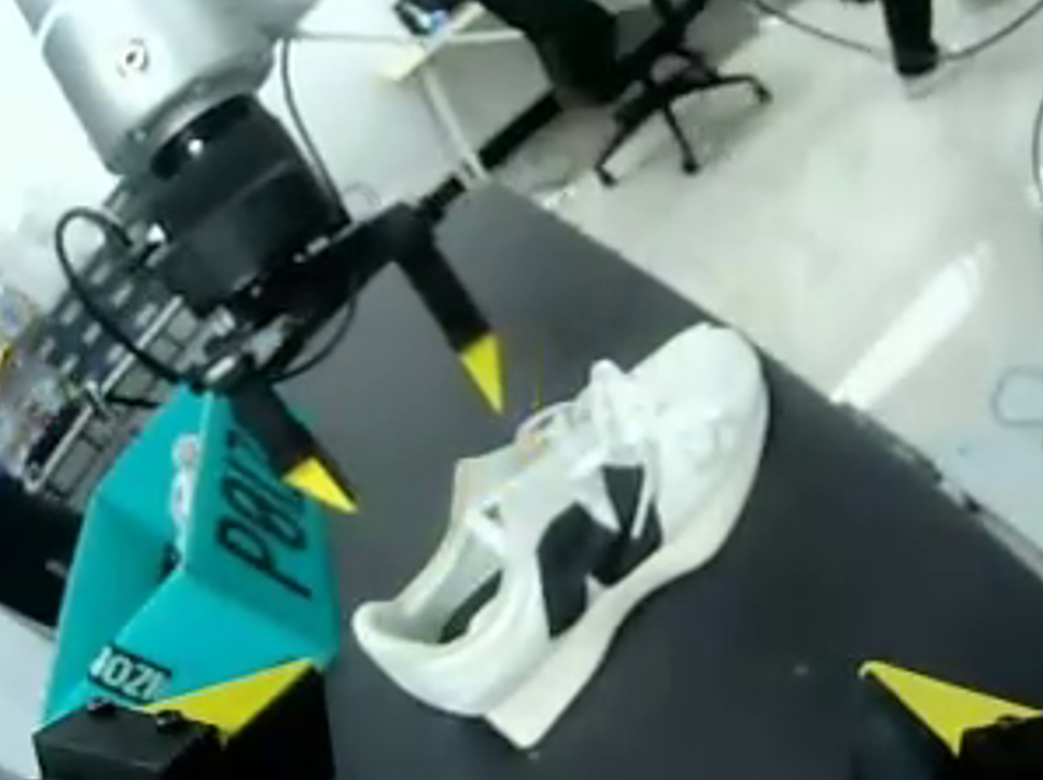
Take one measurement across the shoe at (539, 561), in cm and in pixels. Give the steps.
True span ~ 27.6 cm
Endpoints: (413, 694), (745, 344)
Span in the image = sqrt((745 - 413)**2 + (694 - 344)**2) = 482 px
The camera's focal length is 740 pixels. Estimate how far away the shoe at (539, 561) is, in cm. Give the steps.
Distance = focal length * true span / span in the image = 740 * 27.6 / 482 = 42.4 cm
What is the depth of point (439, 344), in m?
0.795
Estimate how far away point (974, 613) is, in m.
0.305
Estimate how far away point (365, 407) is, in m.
0.810
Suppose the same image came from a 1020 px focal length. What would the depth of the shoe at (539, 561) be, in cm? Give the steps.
Distance = focal length * true span / span in the image = 1020 * 27.6 / 482 = 58.4 cm
